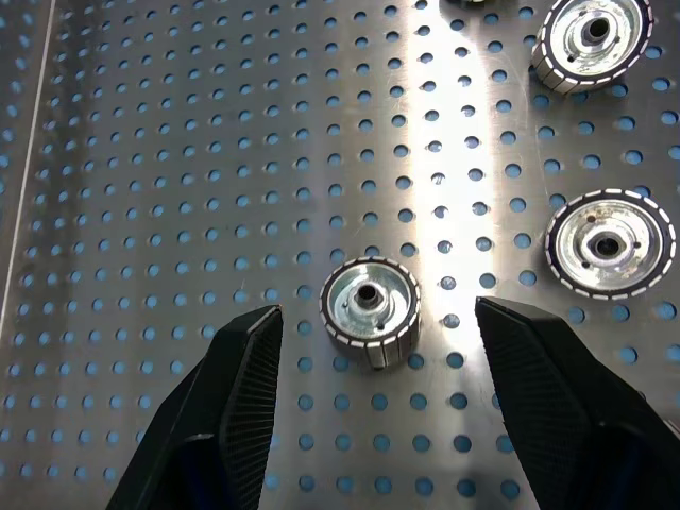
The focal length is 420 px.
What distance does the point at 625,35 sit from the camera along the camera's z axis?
0.166 meters

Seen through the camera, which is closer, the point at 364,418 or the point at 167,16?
the point at 364,418

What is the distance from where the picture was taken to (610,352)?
0.525 ft

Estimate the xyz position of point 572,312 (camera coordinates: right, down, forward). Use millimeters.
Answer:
(92, 22, 166)

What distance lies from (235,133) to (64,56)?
0.133 meters

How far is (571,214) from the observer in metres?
0.165

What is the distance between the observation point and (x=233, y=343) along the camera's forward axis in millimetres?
81

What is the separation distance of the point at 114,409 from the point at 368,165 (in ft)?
0.561

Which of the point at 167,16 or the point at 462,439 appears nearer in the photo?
the point at 462,439

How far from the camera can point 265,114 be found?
8.37 inches

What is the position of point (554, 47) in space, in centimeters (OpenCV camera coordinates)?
(9.1, -9.1, 17.8)

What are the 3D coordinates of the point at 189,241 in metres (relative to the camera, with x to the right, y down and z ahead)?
(-0.077, -0.008, 0.212)

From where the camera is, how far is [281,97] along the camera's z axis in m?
0.212

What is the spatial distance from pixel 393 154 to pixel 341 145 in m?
0.025

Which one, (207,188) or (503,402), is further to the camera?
(207,188)

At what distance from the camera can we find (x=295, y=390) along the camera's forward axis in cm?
18.3

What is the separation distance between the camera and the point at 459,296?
0.177 metres

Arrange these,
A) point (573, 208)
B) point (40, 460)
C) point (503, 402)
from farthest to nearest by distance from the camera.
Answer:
point (40, 460)
point (573, 208)
point (503, 402)

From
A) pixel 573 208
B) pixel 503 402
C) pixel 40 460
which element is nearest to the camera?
pixel 503 402

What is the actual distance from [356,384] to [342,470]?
0.035m

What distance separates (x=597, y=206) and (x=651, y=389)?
0.072m

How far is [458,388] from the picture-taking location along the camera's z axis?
6.67 inches

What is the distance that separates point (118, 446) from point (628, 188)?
25.4 cm
